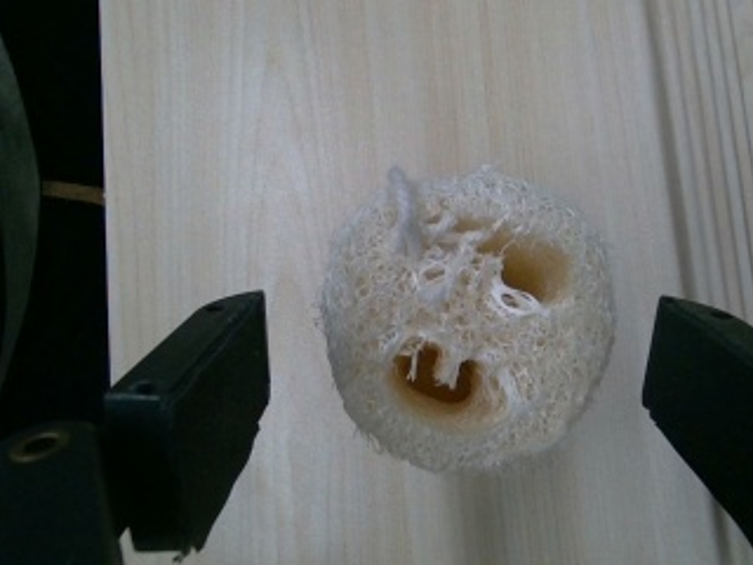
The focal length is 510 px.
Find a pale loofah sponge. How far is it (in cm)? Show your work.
Location: (467, 300)
Edge pixels: (464, 178), (471, 467)
Size in the image = √((471 − 464)² + (467 − 178)²) = 289 px
True size ≈ 5.8 cm
Depth = focal length × true size ÷ size in the image = 510 × 5.8 ÷ 289 = 10.2 cm
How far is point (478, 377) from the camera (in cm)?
10.2
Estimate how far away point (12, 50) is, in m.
0.307
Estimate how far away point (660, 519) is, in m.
0.169
